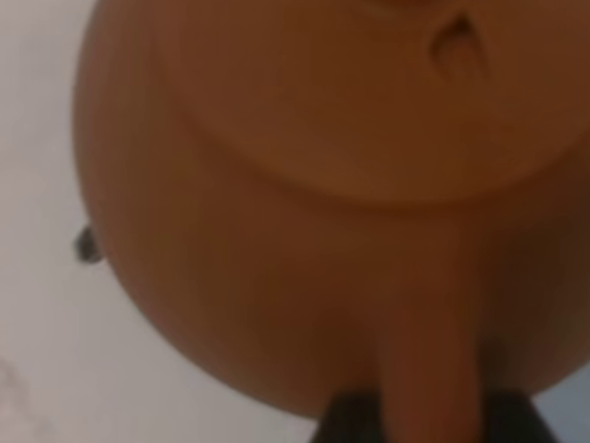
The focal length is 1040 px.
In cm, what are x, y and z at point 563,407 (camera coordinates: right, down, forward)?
(6.8, 4.7, 26.4)

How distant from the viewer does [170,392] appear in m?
0.26

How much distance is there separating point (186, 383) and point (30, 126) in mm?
76

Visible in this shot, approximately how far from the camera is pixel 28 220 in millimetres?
265

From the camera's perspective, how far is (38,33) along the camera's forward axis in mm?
280

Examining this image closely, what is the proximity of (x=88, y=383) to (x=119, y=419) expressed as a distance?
0.037ft

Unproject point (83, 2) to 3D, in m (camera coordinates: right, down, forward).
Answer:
(-0.056, -0.058, 0.283)

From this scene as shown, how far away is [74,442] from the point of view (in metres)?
0.25

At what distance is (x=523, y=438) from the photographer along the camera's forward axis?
9.2 centimetres

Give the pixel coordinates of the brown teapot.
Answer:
(391, 100)

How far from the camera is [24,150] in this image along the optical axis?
270mm

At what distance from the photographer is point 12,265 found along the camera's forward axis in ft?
0.86

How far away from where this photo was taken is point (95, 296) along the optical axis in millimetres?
262
